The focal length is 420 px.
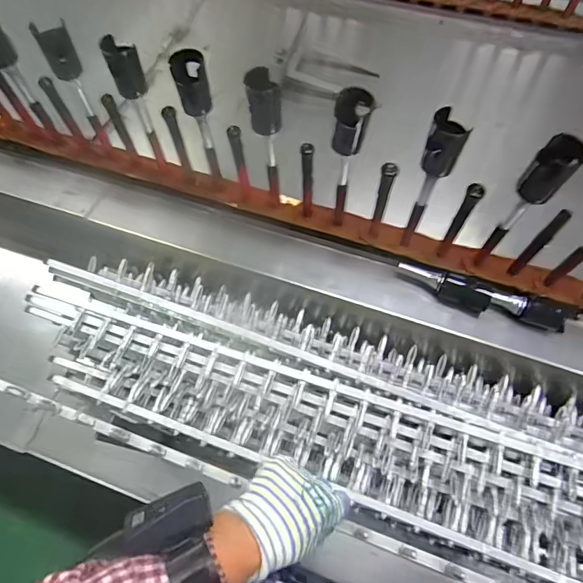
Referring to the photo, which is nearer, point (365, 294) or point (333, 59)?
point (365, 294)

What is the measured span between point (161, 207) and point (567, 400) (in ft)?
2.403

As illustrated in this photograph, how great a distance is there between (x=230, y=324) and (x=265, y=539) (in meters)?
0.340

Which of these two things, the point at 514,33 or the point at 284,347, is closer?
the point at 284,347

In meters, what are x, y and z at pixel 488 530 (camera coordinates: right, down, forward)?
(0.265, 0.321, 0.566)

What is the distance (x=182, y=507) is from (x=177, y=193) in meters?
0.527

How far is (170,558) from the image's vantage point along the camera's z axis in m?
0.340

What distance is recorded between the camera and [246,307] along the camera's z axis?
68.6 cm

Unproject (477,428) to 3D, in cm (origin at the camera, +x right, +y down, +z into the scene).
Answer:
(25.1, 18.5, 56.8)

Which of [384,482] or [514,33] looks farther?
[514,33]

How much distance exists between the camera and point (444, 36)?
0.927 meters

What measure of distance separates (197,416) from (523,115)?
963mm

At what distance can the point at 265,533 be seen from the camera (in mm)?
379

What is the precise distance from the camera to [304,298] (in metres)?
0.708

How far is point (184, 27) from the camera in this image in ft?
2.993

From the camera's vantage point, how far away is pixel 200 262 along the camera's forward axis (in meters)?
0.764

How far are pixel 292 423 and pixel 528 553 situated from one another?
350mm

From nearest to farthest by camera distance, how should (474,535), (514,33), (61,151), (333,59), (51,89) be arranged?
1. (474,535)
2. (51,89)
3. (61,151)
4. (514,33)
5. (333,59)

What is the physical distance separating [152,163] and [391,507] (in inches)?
25.10

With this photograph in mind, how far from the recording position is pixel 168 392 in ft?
2.166

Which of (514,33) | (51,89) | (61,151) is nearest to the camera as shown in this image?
(51,89)

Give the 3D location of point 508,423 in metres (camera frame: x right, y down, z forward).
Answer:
(0.309, 0.188, 0.598)

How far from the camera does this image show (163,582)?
1.072 ft
